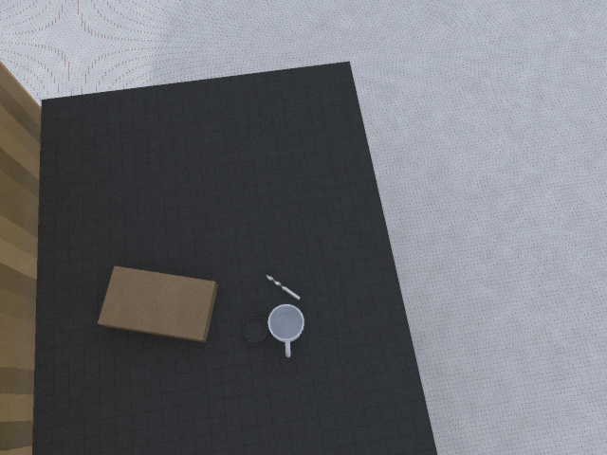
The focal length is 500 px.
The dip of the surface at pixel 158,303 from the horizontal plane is 0°.
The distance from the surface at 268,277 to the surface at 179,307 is 20.9 cm.
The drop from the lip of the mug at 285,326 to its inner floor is 5.8 cm.
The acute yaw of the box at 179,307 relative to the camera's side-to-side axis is 9°.
